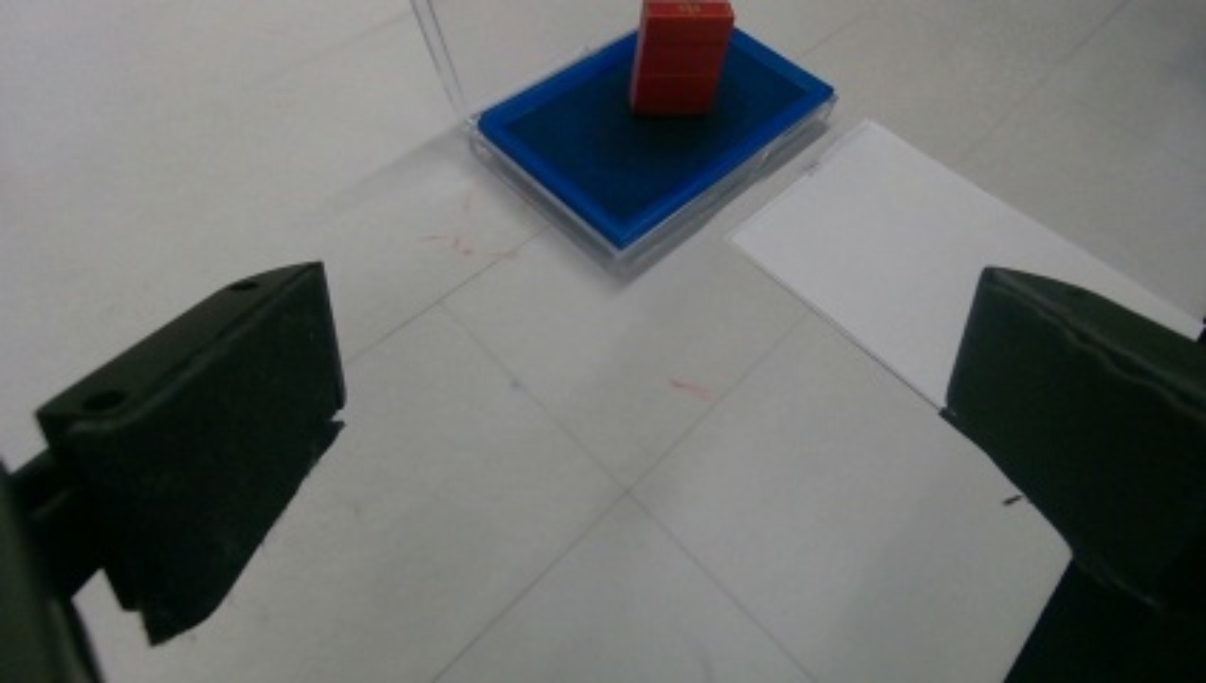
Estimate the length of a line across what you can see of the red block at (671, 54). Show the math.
Real span ≈ 3.1 cm
Edges: (639, 50), (720, 62)
Apparent span = sqrt((720 - 639)^2 + (62 - 50)^2) = 82 px
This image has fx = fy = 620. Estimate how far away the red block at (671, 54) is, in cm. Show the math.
Depth = focal length * real span / apparent span = 620 * 3.1 / 82 = 23.4 cm
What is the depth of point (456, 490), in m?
0.183
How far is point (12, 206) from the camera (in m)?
0.224
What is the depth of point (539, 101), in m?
0.250
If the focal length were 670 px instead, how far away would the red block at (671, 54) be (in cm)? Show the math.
Depth = focal length * real span / apparent span = 670 * 3.1 / 82 = 25.3 cm
